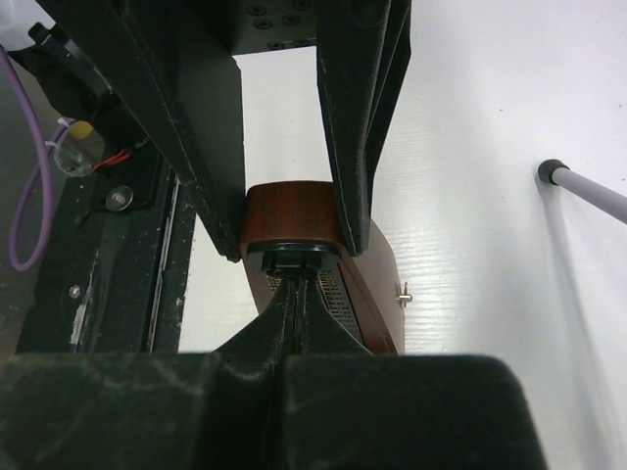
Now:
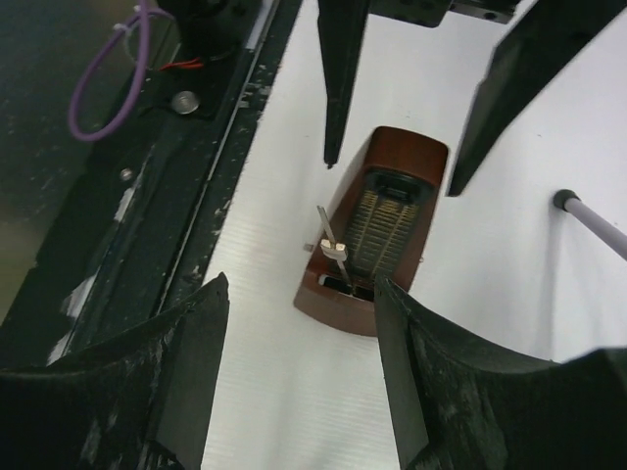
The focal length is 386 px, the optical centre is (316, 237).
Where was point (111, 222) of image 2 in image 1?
[68, 347]
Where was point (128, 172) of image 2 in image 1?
[77, 289]
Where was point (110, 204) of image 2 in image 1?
[63, 327]
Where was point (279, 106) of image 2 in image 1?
hidden
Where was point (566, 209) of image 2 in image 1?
[555, 182]
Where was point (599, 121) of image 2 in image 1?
[563, 74]
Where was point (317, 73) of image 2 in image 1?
[247, 124]
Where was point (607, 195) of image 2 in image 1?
[601, 150]
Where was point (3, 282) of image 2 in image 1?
out of view
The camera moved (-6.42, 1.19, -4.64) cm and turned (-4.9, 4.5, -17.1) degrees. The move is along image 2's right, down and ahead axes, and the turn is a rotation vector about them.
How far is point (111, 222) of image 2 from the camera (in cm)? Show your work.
In image 1: (68, 347)
Lens distortion: small
With the camera's turn undone = (68, 347) rotated by (4.9, -4.5, 17.1) degrees = (9, 233)
Disparity in x = 9 - 111 = -102 px
Pixels from centre = 9 - 316 = -307 px
Depth = (focal length · move right - pixels from centre · move ahead) / disparity = (386 · (-6.42) - (-307) · (-4.64)) / (-102) = (-2478.12 - 1424.48) / (-102) = -3902.6 / (-102) = 38.3 cm
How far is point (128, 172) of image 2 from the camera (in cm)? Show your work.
In image 1: (77, 289)
Lens distortion: small
With the camera's turn undone = (77, 289) rotated by (4.9, -4.5, 17.1) degrees = (33, 177)
Disparity in x = 33 - 128 = -95 px
Pixels from centre = 33 - 316 = -283 px
Depth = (focal length · move right - pixels from centre · move ahead) / disparity = (386 · (-6.42) - (-283) · (-4.64)) / (-95) = (-2478.12 - 1313.12) / (-95) = -3791.24 / (-95) = 39.9 cm
